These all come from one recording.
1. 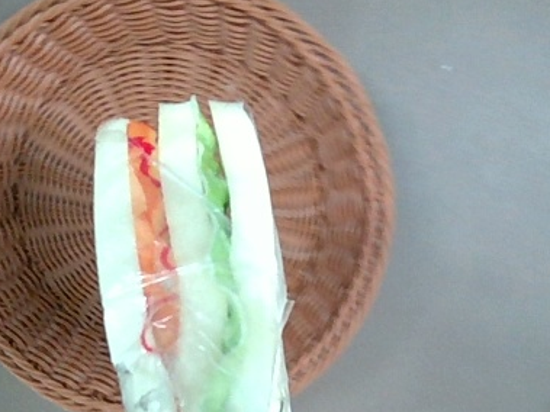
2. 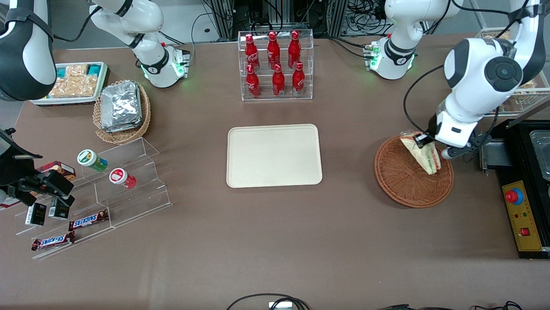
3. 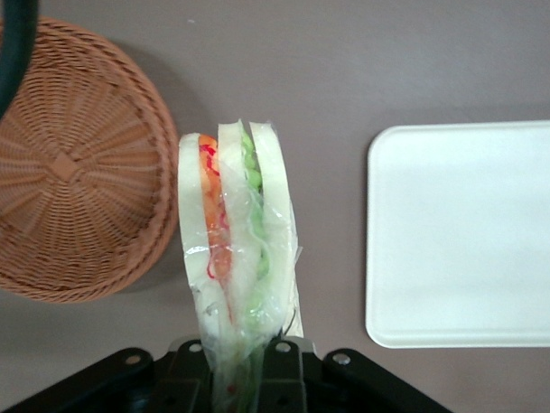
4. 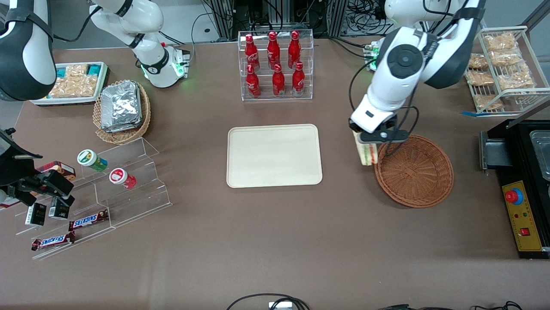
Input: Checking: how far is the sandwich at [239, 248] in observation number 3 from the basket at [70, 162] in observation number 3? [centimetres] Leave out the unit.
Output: 35.5
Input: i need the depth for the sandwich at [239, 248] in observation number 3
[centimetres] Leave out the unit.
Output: 12.1
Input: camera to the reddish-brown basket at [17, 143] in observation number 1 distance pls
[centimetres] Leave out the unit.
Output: 38.3
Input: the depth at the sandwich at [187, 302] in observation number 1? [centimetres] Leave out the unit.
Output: 12.2
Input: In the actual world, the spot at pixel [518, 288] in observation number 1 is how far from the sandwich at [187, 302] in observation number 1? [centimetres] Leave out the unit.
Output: 35.5
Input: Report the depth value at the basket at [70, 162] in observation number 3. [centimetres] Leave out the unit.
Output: 39.4
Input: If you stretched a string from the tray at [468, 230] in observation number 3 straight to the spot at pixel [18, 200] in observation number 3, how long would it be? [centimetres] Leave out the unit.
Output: 52.5
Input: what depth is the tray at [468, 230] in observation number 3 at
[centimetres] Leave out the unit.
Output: 40.2
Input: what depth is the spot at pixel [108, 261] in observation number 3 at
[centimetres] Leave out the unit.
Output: 40.7
